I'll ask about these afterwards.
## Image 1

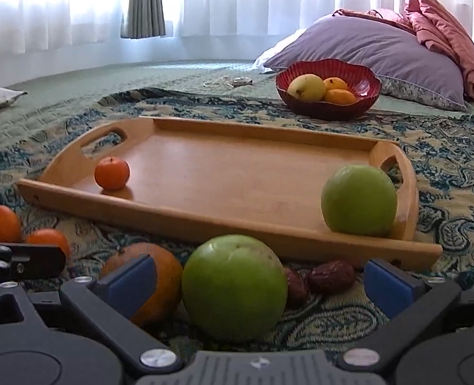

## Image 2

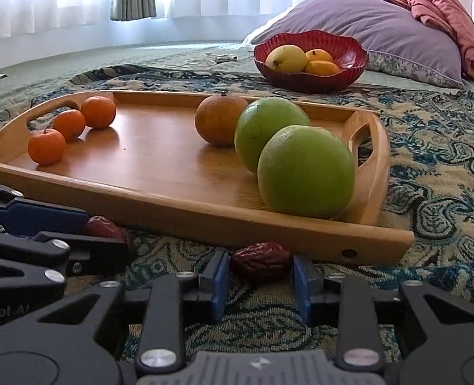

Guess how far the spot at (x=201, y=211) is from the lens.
18 centimeters.
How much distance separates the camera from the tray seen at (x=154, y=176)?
26 centimeters.
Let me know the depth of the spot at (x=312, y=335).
14 centimeters.
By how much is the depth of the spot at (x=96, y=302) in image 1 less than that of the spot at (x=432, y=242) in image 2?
11 centimeters.
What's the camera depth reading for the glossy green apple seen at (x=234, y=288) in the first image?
16 centimeters.
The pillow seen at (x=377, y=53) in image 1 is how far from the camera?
94 centimeters.
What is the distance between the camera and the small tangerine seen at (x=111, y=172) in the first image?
32 centimeters.
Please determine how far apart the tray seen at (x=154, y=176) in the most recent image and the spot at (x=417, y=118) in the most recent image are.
35 centimeters.
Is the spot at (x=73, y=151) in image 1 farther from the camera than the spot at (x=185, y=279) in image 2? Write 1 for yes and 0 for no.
1
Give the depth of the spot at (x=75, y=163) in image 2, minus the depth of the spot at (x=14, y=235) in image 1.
4 centimeters.
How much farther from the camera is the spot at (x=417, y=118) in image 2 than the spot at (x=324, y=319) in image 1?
22 centimeters.
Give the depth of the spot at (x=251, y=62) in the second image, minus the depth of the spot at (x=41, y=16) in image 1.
-24 centimeters.
